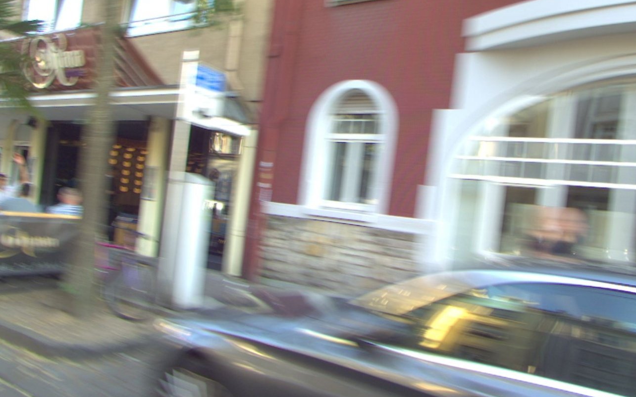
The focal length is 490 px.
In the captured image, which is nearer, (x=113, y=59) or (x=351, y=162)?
(x=113, y=59)

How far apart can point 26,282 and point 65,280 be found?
76 cm

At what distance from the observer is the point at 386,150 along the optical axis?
7691 mm

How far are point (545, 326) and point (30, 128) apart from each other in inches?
579

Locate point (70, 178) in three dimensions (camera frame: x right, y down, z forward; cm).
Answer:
(-976, -75, 1975)

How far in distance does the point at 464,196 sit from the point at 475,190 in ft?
0.56

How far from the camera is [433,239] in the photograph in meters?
7.12

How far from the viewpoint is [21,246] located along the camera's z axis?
19.9 feet

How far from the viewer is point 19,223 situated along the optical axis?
607 cm

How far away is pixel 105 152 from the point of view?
5.28 metres

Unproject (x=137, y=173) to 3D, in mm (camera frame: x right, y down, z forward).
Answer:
(-5643, -737, 15586)

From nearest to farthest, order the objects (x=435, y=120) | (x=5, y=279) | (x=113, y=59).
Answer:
(x=113, y=59), (x=5, y=279), (x=435, y=120)

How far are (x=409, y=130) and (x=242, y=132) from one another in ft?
10.5

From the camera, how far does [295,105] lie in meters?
8.80

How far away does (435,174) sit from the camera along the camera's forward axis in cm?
722

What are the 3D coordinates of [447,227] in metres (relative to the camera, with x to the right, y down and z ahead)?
(1.89, 0.41, 7.04)

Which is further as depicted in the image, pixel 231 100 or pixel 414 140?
pixel 231 100

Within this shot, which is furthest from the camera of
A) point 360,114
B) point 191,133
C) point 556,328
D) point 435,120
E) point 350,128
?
point 191,133

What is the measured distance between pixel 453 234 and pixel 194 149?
8.16m

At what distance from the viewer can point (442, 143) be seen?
7197mm

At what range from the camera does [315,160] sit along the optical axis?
8470 millimetres

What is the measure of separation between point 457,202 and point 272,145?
343cm

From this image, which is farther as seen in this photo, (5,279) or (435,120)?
(435,120)
